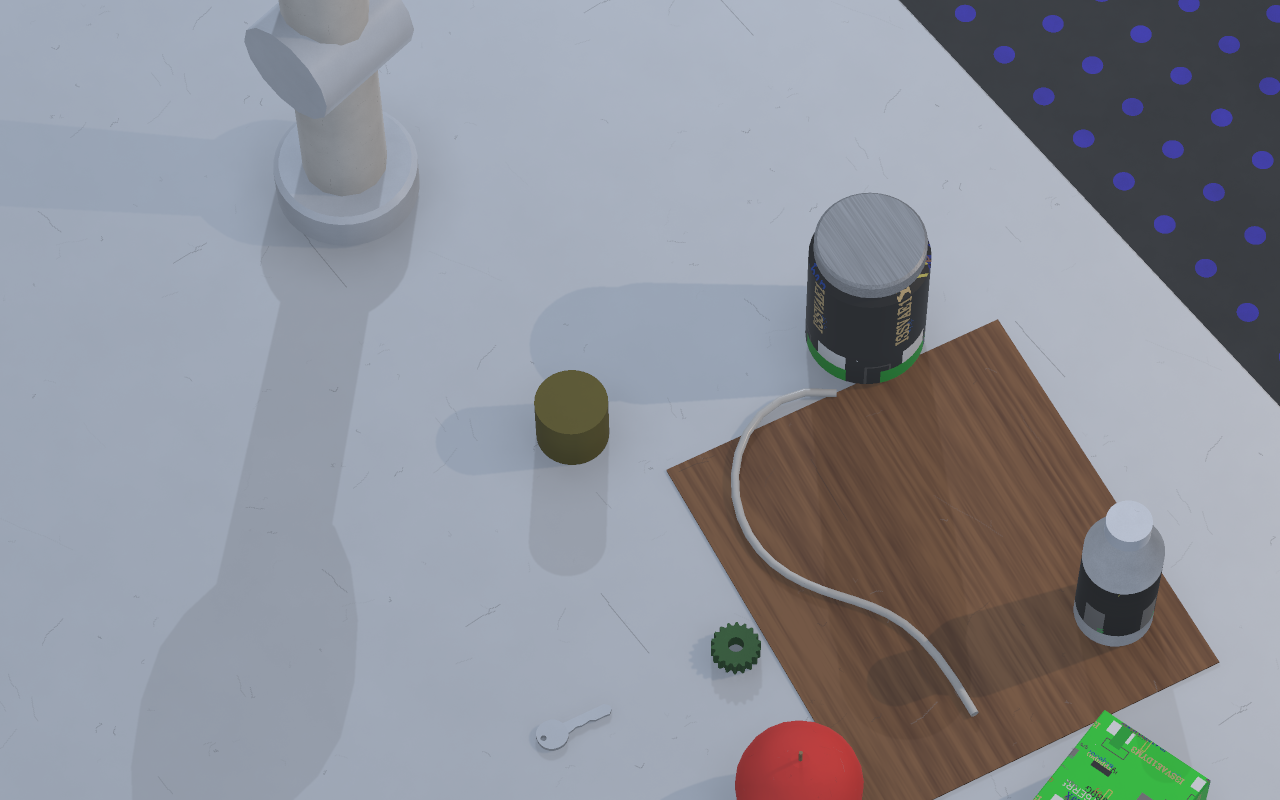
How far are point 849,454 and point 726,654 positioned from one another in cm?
17.6

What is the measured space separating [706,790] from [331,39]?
0.545 metres

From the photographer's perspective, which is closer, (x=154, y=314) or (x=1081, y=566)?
(x=1081, y=566)

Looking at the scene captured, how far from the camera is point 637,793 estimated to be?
2.862 m

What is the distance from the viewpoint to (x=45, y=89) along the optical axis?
314.0 cm

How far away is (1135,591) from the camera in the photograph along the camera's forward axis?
2843 mm

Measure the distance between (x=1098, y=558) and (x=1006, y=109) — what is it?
52.10 inches

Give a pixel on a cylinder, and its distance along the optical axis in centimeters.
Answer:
(571, 417), 295.3 centimeters

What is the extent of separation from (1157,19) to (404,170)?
1.284 m

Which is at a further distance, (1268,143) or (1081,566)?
(1268,143)

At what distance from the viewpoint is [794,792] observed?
2783mm

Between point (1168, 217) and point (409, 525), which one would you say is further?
point (1168, 217)

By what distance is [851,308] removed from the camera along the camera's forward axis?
2.921m

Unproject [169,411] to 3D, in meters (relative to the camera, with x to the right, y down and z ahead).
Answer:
(-0.319, 0.008, 3.007)

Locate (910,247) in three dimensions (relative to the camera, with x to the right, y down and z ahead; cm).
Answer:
(17.8, -10.0, 291.6)

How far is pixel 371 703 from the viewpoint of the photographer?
2.896 m

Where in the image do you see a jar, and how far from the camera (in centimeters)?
[867, 288], 290.3 centimeters

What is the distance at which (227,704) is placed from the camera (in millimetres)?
2897

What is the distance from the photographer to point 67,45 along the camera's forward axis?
124.34 inches
